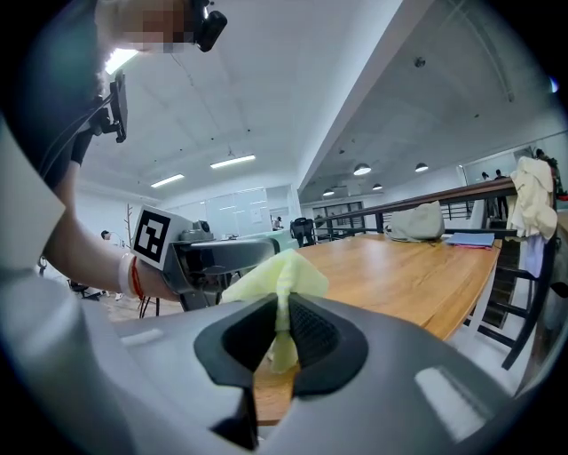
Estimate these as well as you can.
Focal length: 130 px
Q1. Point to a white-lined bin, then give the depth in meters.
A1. I can't find the white-lined bin in this picture.

Q2. Which is further into the scene, the cloth at (276, 280) or the point at (205, 160)?
A2. The point at (205, 160), it's more distant.

